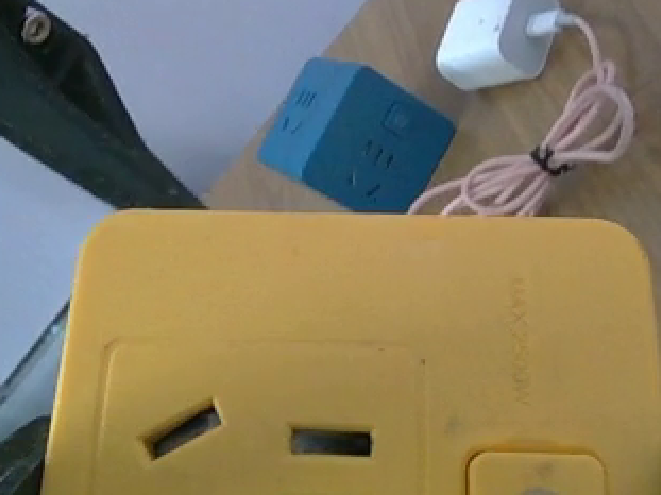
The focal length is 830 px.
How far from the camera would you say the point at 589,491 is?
0.08 metres

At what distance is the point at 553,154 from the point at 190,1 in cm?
36.0

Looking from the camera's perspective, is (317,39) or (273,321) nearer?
(273,321)

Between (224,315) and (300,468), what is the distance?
1.6cm

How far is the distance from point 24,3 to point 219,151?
0.50 metres

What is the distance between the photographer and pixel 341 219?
0.09 m

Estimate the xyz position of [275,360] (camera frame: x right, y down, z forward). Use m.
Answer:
(-0.005, 0.011, 0.082)

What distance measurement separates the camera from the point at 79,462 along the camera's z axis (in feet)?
0.26

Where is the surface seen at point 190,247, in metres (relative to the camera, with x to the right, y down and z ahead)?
(-0.014, 0.000, 0.085)

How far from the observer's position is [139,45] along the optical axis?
591 mm

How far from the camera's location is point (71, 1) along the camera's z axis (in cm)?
56.2

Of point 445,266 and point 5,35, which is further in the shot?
point 5,35

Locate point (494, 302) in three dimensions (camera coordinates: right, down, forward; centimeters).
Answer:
(1.6, 0.5, 8.2)

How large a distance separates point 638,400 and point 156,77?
57.2 cm

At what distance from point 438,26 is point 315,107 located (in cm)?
10.9

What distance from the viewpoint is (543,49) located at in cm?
34.8

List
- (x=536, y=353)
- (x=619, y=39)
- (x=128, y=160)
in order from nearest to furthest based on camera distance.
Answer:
(x=536, y=353), (x=128, y=160), (x=619, y=39)

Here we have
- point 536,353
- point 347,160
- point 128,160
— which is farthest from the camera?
point 347,160

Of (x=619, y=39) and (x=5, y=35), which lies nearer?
(x=5, y=35)

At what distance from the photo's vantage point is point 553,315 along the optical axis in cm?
8.2

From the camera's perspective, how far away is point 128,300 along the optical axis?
0.276 ft

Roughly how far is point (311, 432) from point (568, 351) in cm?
2.6

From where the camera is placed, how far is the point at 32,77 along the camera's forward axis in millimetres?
123
